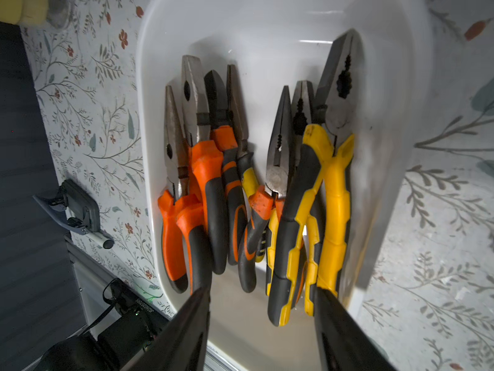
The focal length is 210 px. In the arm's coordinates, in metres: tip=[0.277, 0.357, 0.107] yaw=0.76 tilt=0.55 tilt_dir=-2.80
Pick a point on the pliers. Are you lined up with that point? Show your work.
Pliers: at (249, 179)
Going straight down, the gripper lands at: (297, 253)
Offset right in the picture ≈ -0.059 m
Offset up in the picture ≈ 0.029 m
Picture right, in the arm's axes = (cos(yaw), sin(yaw)) = (cos(0.76), sin(0.76)) = (0.725, 0.689)
Picture up, in the arm's axes = (-sin(yaw), cos(yaw)) = (-0.689, 0.725)
Move = offset right × picture right + offset up × picture up = -0.059 × (0.725, 0.689) + 0.029 × (-0.689, 0.725) = (-0.063, -0.020) m
New position = tip + move = (0.277, 0.357) + (-0.063, -0.020) = (0.214, 0.337) m
Distance to move = √((-0.063)² + (-0.020)²) = 0.066 m
Lined up (within 0.02 m)? 0.066 ≥ 0.02, so no
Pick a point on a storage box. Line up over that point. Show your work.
Storage box: at (156, 96)
Going straight down, the gripper lands at: (297, 253)
Offset right in the picture ≈ -0.107 m
Offset up in the picture ≈ 0.091 m
Picture right, in the arm's axes = (cos(yaw), sin(yaw)) = (cos(0.76), sin(0.76)) = (0.725, 0.689)
Picture up, in the arm's axes = (-sin(yaw), cos(yaw)) = (-0.689, 0.725)
Move = offset right × picture right + offset up × picture up = -0.107 × (0.725, 0.689) + 0.091 × (-0.689, 0.725) = (-0.140, -0.008) m
New position = tip + move = (0.277, 0.357) + (-0.140, -0.008) = (0.137, 0.349) m
Distance to move = √((-0.140)² + (-0.008)²) = 0.140 m
Already lined up (within 0.02 m)? 0.140 ≥ 0.02, so no
